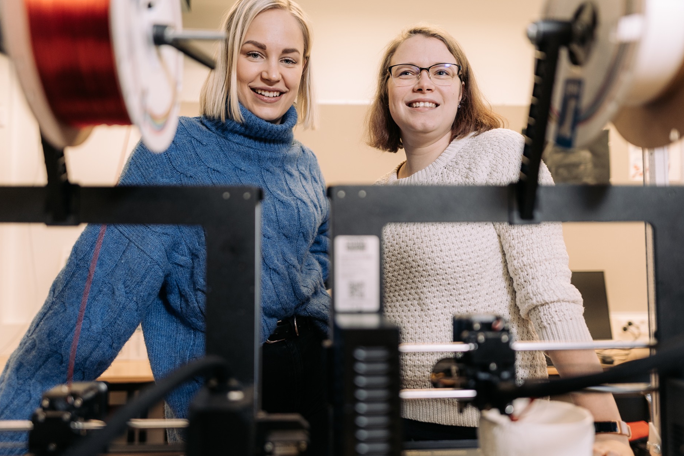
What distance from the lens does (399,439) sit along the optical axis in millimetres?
487

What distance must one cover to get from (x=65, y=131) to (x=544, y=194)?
22.5 inches

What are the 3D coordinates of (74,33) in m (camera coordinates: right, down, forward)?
(-0.26, -0.19, 0.53)

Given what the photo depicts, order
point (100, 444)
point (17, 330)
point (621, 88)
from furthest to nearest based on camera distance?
point (17, 330) > point (621, 88) > point (100, 444)

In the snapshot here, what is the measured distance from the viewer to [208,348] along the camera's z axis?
23.9 inches

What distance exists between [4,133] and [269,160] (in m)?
2.16

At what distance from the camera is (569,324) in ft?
3.46

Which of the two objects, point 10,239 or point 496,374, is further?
point 10,239

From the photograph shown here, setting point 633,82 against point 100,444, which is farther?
point 633,82

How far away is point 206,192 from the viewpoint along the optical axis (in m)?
0.63

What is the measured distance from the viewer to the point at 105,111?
1.89 feet

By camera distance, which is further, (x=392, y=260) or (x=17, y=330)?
(x=17, y=330)

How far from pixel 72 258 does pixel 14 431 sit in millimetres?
290

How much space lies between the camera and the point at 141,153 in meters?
1.11

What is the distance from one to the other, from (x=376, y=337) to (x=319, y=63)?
2.64 m

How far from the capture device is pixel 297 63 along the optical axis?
4.59ft

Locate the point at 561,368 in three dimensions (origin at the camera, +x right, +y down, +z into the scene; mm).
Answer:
(438, 280, 1078)

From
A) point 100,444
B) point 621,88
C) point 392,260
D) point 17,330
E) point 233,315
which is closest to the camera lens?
point 100,444

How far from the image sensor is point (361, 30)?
2940mm

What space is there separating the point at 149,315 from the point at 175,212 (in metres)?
0.56

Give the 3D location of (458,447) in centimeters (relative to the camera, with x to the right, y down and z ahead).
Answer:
(17, 31, 76)

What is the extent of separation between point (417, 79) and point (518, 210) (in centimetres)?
82

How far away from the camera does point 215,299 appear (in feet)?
2.01
